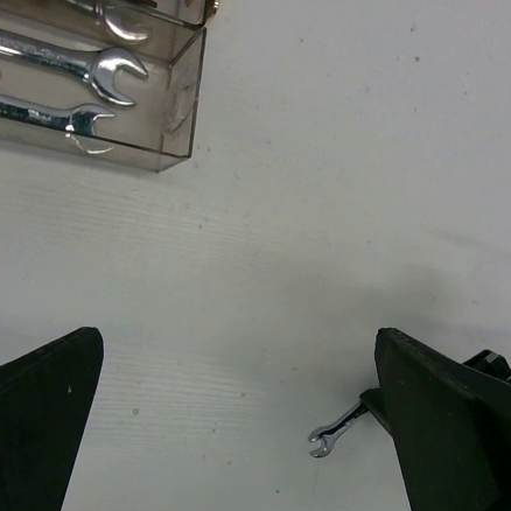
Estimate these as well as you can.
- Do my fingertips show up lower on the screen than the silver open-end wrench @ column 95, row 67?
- yes
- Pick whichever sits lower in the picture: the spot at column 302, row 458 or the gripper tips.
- the spot at column 302, row 458
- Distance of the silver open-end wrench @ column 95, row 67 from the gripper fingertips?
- 24.2 cm
